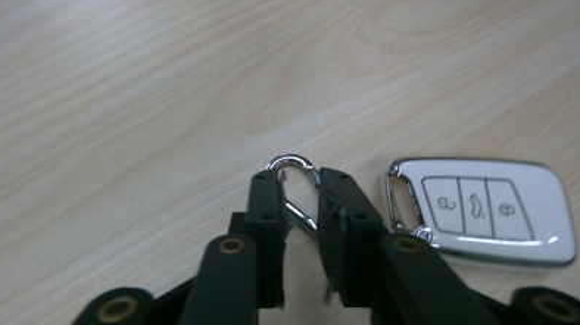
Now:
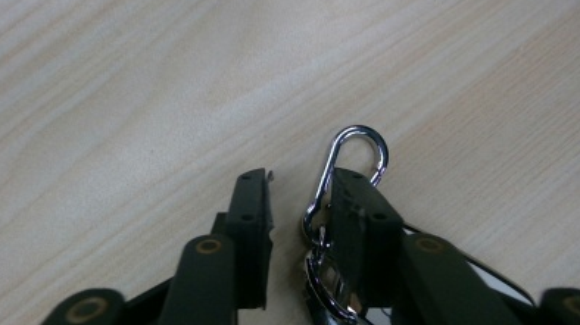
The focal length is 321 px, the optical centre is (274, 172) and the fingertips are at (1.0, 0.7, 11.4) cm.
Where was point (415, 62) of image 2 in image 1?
[423, 113]
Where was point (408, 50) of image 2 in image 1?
[416, 104]
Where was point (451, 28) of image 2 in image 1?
[452, 90]
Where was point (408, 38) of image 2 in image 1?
[415, 95]
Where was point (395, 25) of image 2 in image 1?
[404, 85]
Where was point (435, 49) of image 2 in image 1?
[439, 104]
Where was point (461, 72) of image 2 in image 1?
[463, 124]
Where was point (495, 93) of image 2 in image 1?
[495, 143]
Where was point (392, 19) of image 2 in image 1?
[401, 81]
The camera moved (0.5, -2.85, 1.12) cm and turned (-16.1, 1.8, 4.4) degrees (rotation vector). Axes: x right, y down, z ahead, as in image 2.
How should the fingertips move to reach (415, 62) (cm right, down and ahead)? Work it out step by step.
In image 1: (423, 113)
Lens distortion: small
Without the rotation = (423, 113) rotated by (16.1, -1.8, -4.4) degrees = (417, 1)
Parallax in y = 1 - 62 = -61 px
Pixels from centre = 1 - 172 = -171 px
Depth = (focal length * move down - pixels from centre * move ahead) / parallax = (321 * (-2.85) - (-171) * 1.12) / (-61) = (-914.85 - (-191.52)) / (-61) = -723.33 / (-61) = 11.9 cm
Right of the camera = (x - centre x) * depth / focal length = (415 - 274) * 11.9 / 321 = 5.2 cm
Down from the camera = (y - centre y) * depth / focal length = (62 - 172) * 11.9 / 321 = -4.1 cm
From the fingertips = (right, down, depth) - fingertips = (5.2, -4.1, 11.9) - (1.0, 0.7, 11.4) = (4.2, -4.8, 0.5) cm
Is that point where the fingertips would close? no
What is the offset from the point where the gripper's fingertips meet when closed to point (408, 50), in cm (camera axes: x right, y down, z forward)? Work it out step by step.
In image 1: (416, 104)
Lens distortion: small
Without the rotation = (416, 104) rotated by (16.1, -1.8, -4.4) degrees = (409, -9)
Parallax in y = -9 - 50 = -59 px
Pixels from centre = -9 - 172 = -181 px
Depth = (focal length * move down - pixels from centre * move ahead) / parallax = (321 * (-2.85) - (-181) * 1.12) / (-59) = (-914.85 - (-202.72)) / (-59) = -712.13 / (-59) = 12.1 cm
Right of the camera = (x - centre x) * depth / focal length = (408 - 274) * 12.1 / 321 = 5.1 cm
Down from the camera = (y - centre y) * depth / focal length = (50 - 172) * 12.1 / 321 = -4.6 cm
From the fingertips = (right, down, depth) - fingertips = (5.1, -4.6, 12.1) - (1.0, 0.7, 11.4) = (4.1, -5.3, 0.7) cm
Is that point where the fingertips would close? no
